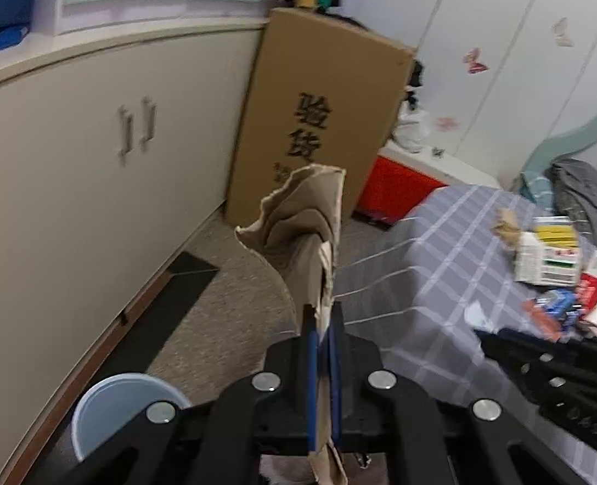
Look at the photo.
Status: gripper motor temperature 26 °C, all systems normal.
1. farther from camera: the long cream cabinet at (41, 192) or the spot at (398, 186)?
The spot at (398, 186)
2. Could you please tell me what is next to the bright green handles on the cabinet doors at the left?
The handles on those cabinet doors are actually silver-grey, not bright green.
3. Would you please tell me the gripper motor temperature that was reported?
The reported gripper motor temperature is 26 °C.
4. Tell me the distance from the viewpoint to the pale blue bin at (118, 411). Answer in centimeters. Roughly is fine. Don't use digits.
Fifty-eight centimetres
5. Please report the distance between the lens and the crumpled tan paper at (302, 230). Answer in centimeters. Roughly is fine. Don't use digits.
Twelve centimetres
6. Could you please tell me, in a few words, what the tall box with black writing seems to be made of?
Brown cardboard
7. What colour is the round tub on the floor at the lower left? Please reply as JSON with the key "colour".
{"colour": "pale blue"}
